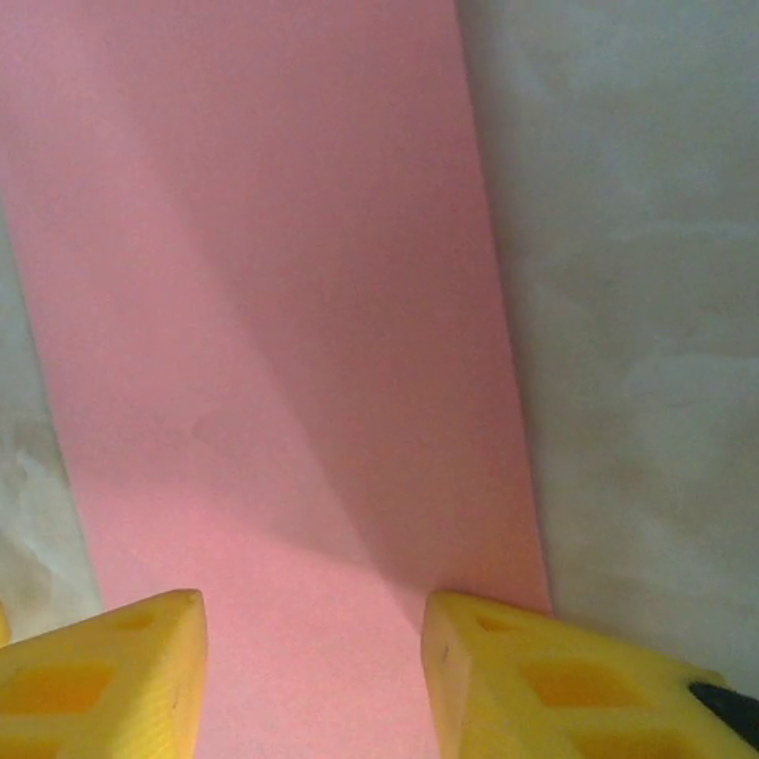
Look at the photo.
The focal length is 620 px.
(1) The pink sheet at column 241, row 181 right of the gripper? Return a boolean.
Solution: False
